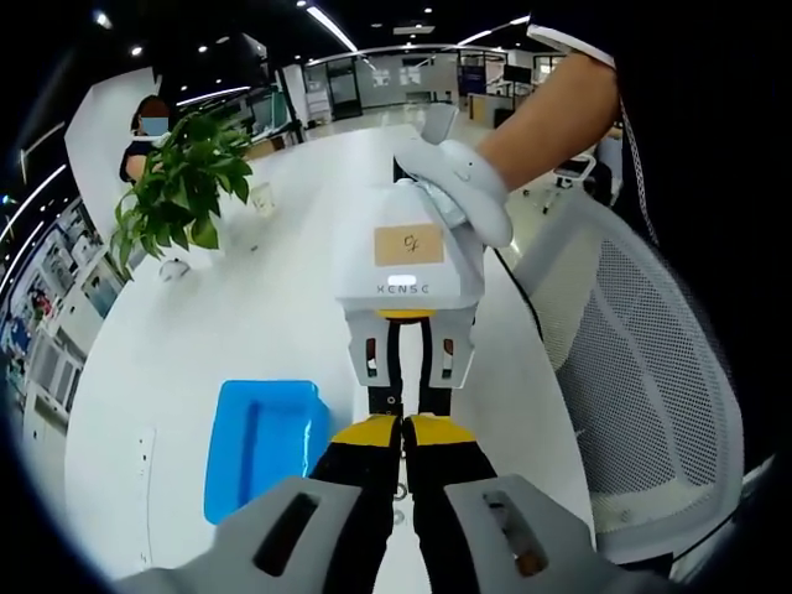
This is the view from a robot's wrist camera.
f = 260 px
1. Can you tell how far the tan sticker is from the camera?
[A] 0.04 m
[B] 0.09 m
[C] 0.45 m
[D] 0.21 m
[B]
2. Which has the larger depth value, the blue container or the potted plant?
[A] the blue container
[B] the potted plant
[B]
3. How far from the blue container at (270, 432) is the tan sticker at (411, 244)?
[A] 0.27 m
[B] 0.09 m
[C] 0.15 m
[A]
